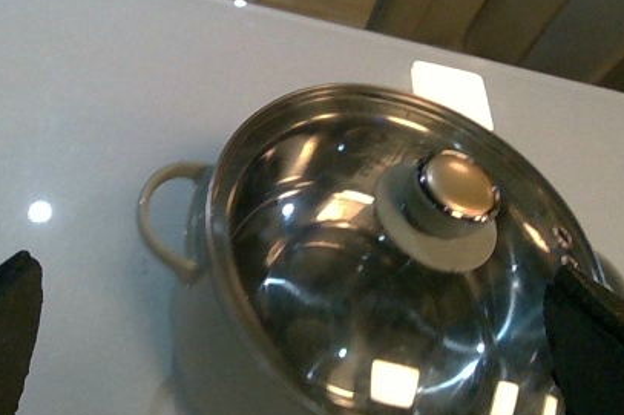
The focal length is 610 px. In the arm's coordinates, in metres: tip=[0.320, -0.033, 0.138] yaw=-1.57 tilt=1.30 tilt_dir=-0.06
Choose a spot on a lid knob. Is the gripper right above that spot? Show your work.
Lid knob: pixel (443, 205)
Spot straight below the gripper: below the image
Offset right in the image ≈ 0.125 m
Offset up in the image ≈ 0.137 m
Image right, in the arm's axes = (cos(yaw), sin(yaw)) = (cos(-1.57), sin(-1.57)) = (0.001, -1.000)
Image up, in the arm's axes = (-sin(yaw), cos(yaw)) = (1.000, 0.001)
Move = offset right × image right + offset up × image up = 0.125 × (0.001, -1.000) + 0.137 × (1.000, 0.001) = (0.137, -0.125) m
Goal = tip + move = (0.320, -0.033) + (0.137, -0.125) = (0.457, -0.158) m
Distance to move = √(0.137² + (-0.125)²) = 0.185 m
Lined up (within 0.02 m)? 0.185 ≥ 0.02, so no
